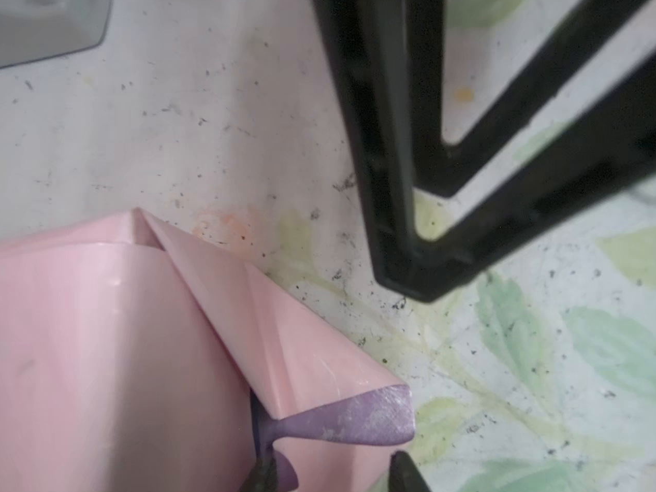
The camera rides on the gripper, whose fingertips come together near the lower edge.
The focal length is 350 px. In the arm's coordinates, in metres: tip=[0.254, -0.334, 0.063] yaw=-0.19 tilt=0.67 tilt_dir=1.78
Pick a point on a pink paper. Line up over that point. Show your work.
Pink paper: pixel (58, 362)
Spot straight below the gripper: (369, 426)
Gap right in the picture ≈ -0.067 m
Gap up in the picture ≈ 0.030 m
Picture right, in the arm's axes = (cos(yaw), sin(yaw)) = (cos(-0.19), sin(-0.19)) = (0.982, -0.189)
Picture up, in the arm's axes = (-sin(yaw), cos(yaw)) = (0.189, 0.982)
Move = gap right × picture right + gap up × picture up = -0.067 × (0.982, -0.189) + 0.030 × (0.189, 0.982) = (-0.060, 0.042) m
Goal = tip + move = (0.254, -0.334) + (-0.060, 0.042) = (0.194, -0.292) m
Length of the move = √((-0.060)² + 0.042²) = 0.073 m
Lined up before moving (within 0.02 m)? 0.073 ≥ 0.02, so no
